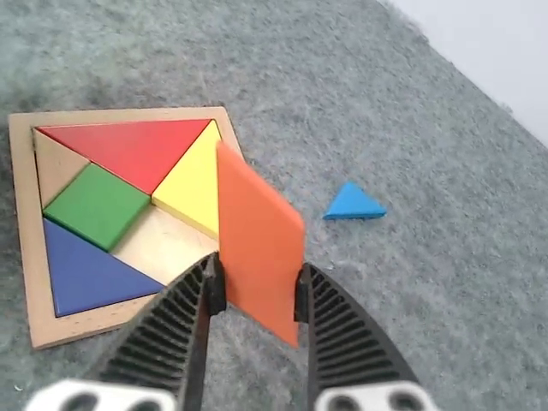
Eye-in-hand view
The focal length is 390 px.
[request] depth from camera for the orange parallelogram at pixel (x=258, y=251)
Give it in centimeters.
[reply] I'd estimate 12.9 centimeters.
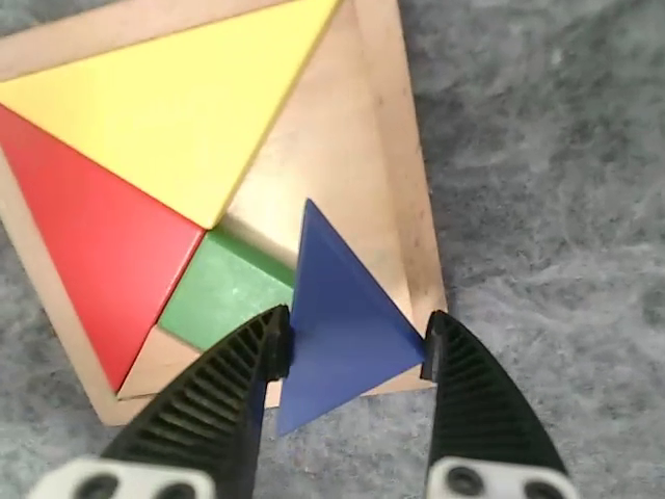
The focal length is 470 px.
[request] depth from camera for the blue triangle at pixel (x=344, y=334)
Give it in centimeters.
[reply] I'd estimate 11.8 centimeters.
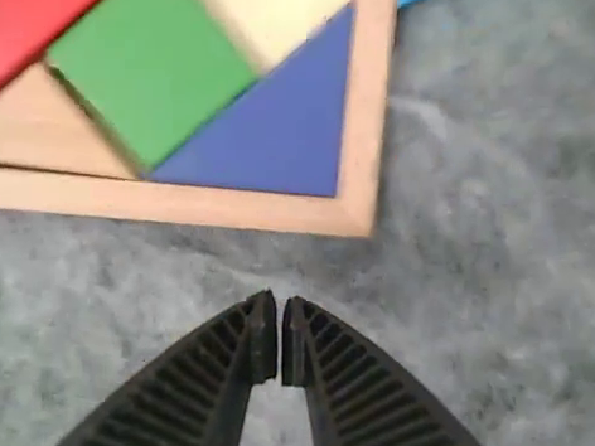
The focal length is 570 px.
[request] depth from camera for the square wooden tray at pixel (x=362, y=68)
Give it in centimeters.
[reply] I'd estimate 14.7 centimeters.
